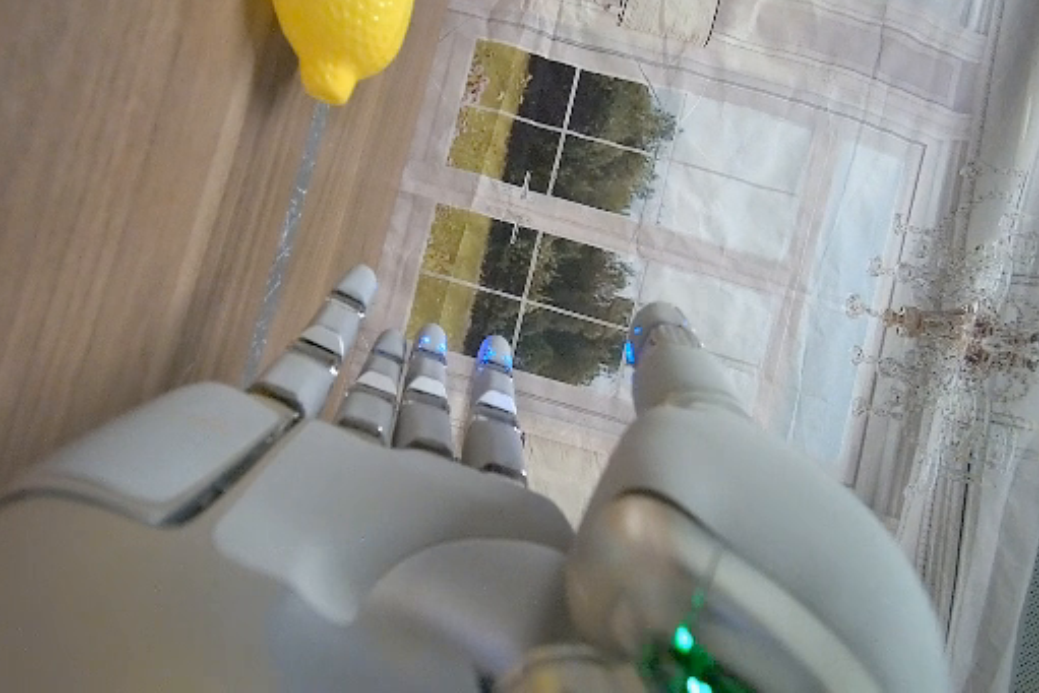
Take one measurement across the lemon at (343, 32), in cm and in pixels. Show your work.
True span ≈ 4.9 cm
Opposite edges: (283, 32), (405, 32)
Apparent span = 405 - 283 = 122 px
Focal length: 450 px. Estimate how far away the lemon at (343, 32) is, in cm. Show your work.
Depth = focal length * true span / apparent span = 450 * 4.9 / 122 = 18.1 cm
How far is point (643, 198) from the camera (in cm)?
53.0
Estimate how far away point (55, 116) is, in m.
0.11
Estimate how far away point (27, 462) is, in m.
0.13
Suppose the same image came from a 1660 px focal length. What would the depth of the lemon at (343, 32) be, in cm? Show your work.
Depth = focal length * true span / apparent span = 1660 * 4.9 / 122 = 66.7 cm
